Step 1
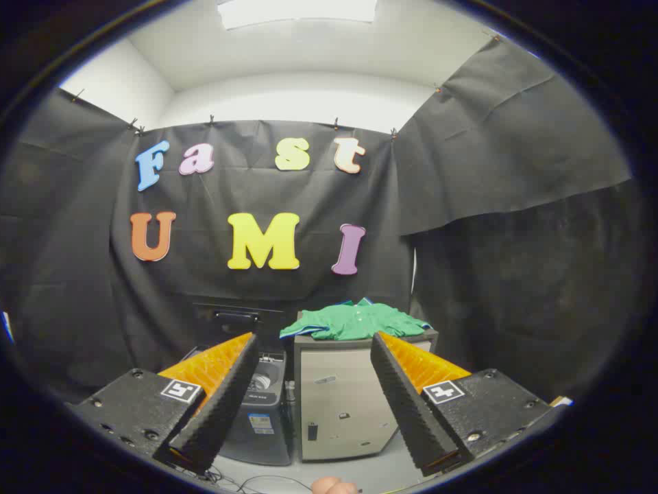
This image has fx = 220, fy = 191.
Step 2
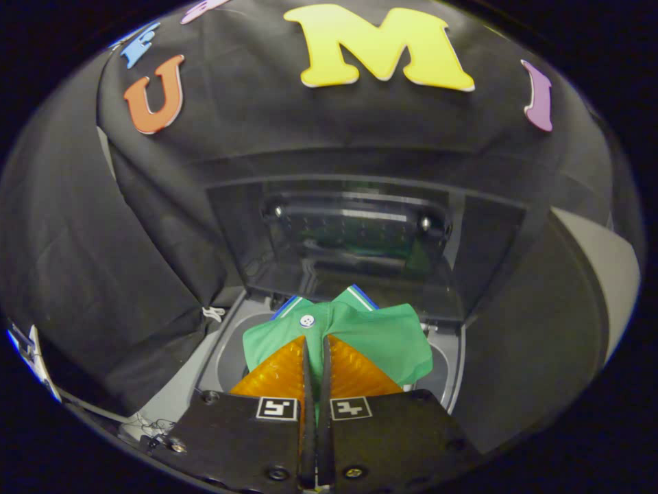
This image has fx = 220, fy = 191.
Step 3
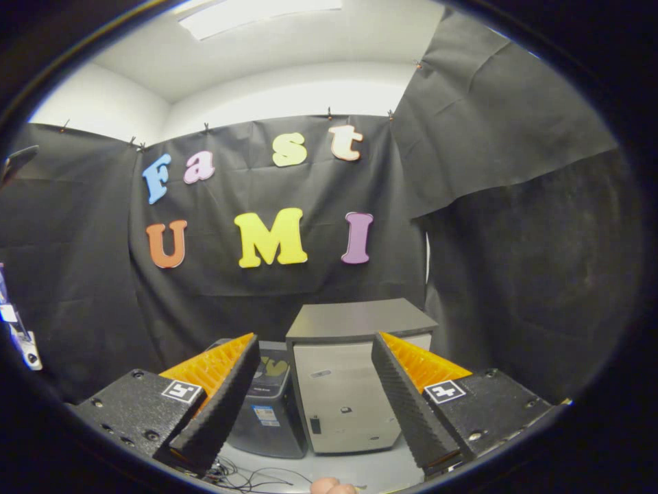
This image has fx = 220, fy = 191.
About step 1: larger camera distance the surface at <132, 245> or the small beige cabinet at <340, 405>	surface at <132, 245>
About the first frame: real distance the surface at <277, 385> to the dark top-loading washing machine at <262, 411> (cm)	14.7
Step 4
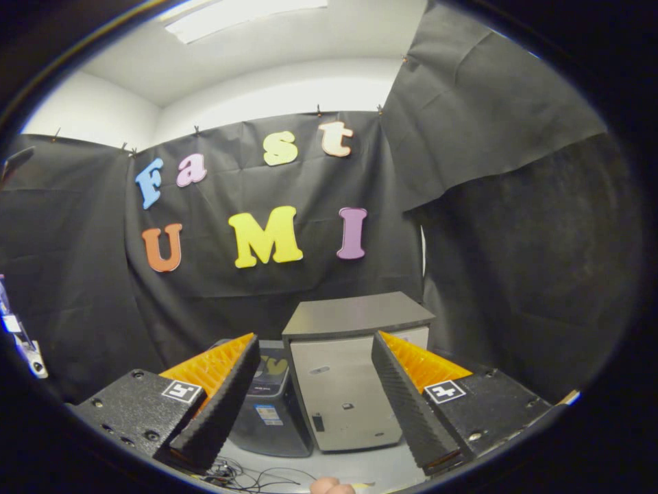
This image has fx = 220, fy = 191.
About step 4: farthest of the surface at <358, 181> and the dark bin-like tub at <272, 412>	surface at <358, 181>
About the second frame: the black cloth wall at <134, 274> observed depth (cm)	67.4
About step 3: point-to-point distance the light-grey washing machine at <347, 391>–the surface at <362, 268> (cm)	75.1
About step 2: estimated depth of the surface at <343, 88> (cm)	35.1
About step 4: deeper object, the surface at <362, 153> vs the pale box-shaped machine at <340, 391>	surface at <362, 153>
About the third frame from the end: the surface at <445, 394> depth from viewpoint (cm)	20.0
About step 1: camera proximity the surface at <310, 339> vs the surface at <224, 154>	surface at <310, 339>
